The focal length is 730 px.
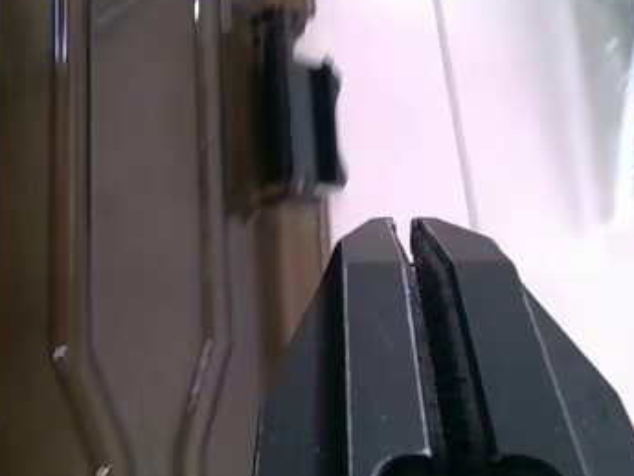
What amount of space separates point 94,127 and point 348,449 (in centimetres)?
12.1

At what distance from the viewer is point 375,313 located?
7.2 cm

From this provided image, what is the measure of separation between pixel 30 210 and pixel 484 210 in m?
0.18

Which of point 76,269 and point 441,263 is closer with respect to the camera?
point 441,263

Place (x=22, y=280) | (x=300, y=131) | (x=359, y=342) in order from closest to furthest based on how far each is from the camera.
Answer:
(x=359, y=342), (x=22, y=280), (x=300, y=131)

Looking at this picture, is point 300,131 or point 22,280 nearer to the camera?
point 22,280

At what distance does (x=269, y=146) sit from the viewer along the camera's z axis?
190 millimetres

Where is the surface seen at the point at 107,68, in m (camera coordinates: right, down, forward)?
(-0.049, -0.039, 0.166)

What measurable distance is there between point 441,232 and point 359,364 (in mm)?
27

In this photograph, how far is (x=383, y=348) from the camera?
2.68 inches

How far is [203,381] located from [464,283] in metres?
0.10

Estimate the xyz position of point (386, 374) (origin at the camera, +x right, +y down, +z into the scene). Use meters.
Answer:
(0.006, 0.012, 0.066)

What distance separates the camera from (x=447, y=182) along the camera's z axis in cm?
27.2

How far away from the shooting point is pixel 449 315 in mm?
74

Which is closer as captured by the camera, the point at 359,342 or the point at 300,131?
the point at 359,342

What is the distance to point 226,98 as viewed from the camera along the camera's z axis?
190 mm

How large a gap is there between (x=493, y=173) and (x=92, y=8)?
0.595 feet

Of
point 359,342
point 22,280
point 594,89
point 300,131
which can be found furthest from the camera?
point 594,89

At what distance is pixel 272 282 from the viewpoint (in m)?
0.19

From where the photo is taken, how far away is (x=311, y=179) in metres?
0.19

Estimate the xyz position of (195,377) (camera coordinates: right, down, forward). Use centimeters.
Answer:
(-2.8, 3.2, 16.6)

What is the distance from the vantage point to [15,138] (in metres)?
0.15

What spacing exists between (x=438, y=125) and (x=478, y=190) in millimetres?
31
